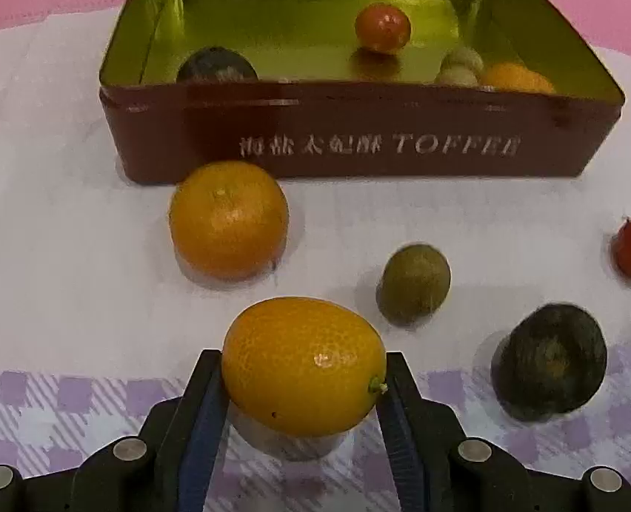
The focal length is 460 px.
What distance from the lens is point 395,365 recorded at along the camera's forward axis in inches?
4.29

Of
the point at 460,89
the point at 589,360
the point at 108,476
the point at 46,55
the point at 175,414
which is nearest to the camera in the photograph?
the point at 108,476

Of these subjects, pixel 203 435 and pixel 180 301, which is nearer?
pixel 203 435

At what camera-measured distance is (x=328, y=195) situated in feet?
0.600

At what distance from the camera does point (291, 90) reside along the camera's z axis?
147 millimetres

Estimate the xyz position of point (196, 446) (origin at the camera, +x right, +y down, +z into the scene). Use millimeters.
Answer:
(-23, 38, 83)

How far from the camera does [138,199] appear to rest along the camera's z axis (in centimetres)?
17.4

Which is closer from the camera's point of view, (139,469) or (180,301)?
(139,469)

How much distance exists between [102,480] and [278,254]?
0.102 metres

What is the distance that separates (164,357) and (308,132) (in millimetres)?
95

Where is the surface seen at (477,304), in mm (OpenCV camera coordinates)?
(61, 18, 163)

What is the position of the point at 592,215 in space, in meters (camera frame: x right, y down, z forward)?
(0.136, -0.019, 0.193)

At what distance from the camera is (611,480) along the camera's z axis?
0.064 meters

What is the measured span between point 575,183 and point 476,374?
12.1cm

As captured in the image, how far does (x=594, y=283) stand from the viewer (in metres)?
0.173

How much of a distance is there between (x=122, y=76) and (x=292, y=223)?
97mm

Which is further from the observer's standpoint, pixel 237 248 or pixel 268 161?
pixel 268 161

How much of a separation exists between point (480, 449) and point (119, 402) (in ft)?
0.360

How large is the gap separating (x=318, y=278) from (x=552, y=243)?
10.6 centimetres

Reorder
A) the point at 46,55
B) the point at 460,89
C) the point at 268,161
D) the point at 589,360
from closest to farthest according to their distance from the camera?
the point at 589,360
the point at 460,89
the point at 268,161
the point at 46,55

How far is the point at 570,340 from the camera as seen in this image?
13.1cm

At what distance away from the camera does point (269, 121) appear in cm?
15.8

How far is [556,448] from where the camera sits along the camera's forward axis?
0.136 m
